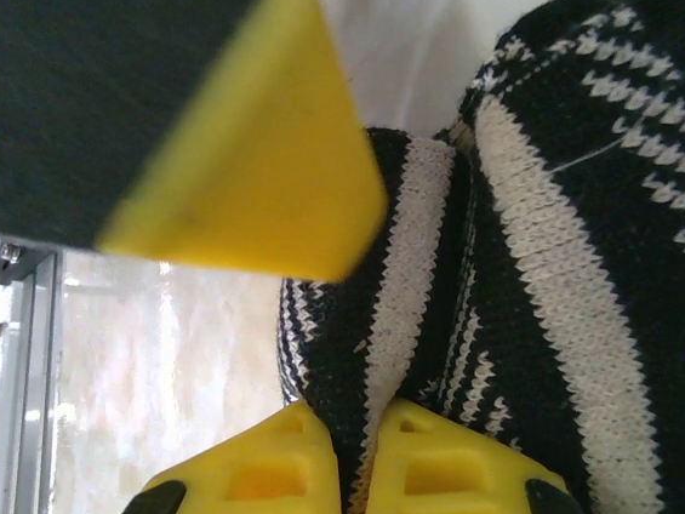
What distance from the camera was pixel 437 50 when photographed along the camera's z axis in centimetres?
12.1

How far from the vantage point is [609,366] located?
0.220 feet

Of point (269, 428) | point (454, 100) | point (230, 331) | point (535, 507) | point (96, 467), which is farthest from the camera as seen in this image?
point (96, 467)

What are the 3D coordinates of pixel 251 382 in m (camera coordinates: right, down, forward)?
(-0.027, 0.037, 0.141)

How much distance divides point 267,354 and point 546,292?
88 millimetres

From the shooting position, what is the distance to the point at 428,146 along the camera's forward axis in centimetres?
8.5

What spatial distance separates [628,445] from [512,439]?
1.6cm

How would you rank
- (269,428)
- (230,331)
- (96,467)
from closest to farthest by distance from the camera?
(269,428), (230,331), (96,467)

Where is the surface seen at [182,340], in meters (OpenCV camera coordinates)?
(-0.057, 0.029, 0.168)

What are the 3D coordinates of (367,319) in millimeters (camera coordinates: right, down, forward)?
(4, 10, 79)

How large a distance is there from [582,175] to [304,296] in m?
0.048

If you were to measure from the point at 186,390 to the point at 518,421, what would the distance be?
0.393 feet

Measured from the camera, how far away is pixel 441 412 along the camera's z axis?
86 mm

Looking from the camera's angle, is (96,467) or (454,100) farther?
(96,467)

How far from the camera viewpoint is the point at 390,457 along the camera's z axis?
0.230 feet

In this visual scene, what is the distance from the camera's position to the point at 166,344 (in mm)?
175

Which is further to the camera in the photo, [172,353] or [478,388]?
[172,353]

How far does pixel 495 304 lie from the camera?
0.254ft

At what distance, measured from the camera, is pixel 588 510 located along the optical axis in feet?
0.227

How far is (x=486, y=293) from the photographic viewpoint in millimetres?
79

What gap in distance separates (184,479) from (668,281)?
0.228 feet

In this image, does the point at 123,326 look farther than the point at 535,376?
Yes

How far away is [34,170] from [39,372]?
25.4 centimetres
